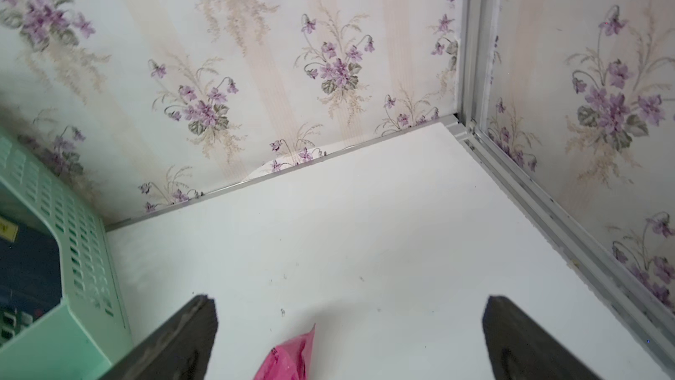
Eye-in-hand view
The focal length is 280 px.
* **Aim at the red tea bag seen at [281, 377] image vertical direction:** down
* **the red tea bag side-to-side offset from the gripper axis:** left: 0.05 m
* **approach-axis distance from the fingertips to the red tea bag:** 0.06 m
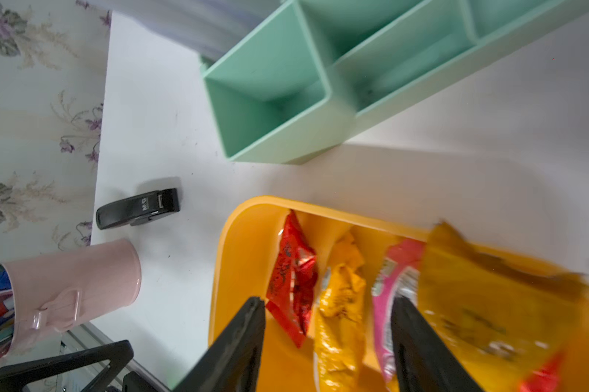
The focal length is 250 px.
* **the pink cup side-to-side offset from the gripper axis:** left: 0.29 m
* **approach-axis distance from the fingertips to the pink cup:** 0.13 m
